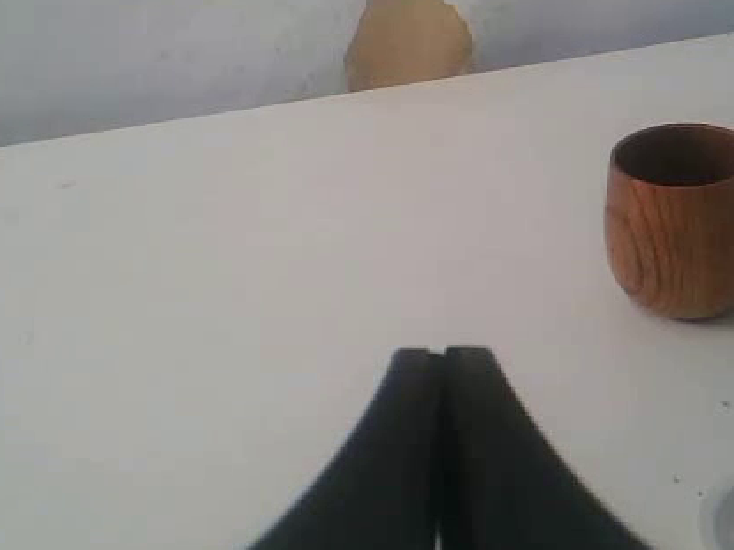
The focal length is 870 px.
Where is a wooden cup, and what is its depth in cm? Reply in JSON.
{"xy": [687, 223], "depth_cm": 37.8}
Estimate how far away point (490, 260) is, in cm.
48.3
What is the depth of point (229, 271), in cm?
51.2
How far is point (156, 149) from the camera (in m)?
0.69
